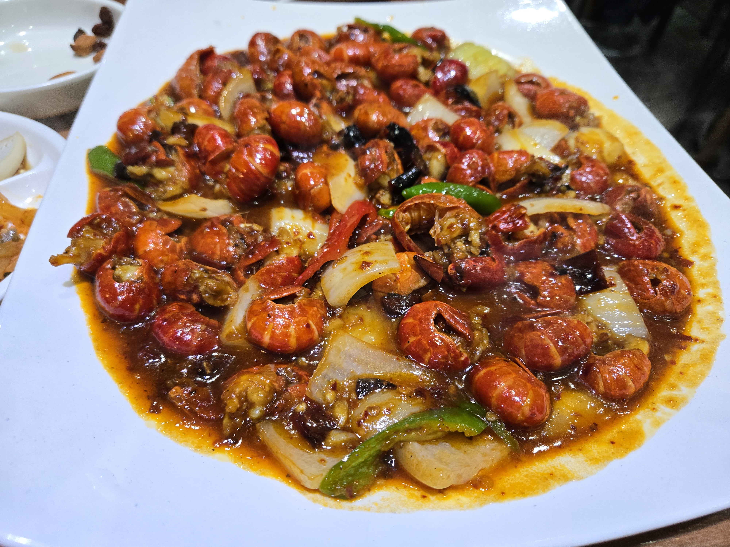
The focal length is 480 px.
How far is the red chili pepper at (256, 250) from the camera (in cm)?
26.2
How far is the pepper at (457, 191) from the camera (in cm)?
28.5
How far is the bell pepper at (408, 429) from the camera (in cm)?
19.8
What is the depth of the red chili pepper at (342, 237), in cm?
26.6
